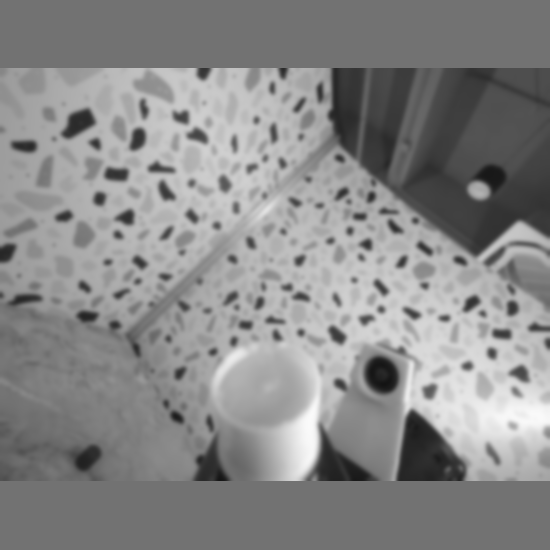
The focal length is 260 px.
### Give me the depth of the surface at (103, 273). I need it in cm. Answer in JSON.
{"value_cm": 64.6}

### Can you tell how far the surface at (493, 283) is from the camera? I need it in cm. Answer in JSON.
{"value_cm": 74.1}

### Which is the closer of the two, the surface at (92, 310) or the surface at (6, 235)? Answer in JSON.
{"value": "surface at (6, 235)"}

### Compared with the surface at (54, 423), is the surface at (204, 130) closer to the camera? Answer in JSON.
{"value": false}

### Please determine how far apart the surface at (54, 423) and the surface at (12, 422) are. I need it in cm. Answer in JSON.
{"value_cm": 5.7}

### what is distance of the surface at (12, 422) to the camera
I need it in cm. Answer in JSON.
{"value_cm": 35.7}

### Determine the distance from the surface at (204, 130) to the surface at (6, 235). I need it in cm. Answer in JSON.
{"value_cm": 42.2}

